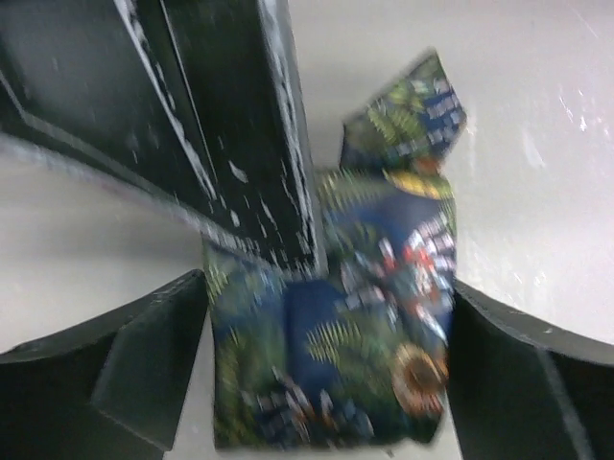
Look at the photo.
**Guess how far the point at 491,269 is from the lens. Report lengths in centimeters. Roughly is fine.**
Close to 15 cm.

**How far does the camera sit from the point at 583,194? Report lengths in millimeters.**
151 mm.

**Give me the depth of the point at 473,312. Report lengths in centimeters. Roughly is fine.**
The point at 473,312 sits about 10 cm away.

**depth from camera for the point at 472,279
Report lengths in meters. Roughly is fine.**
About 0.15 m from the camera.

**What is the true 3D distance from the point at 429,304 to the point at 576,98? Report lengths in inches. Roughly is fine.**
It's about 5 in.

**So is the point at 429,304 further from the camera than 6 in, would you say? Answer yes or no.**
No

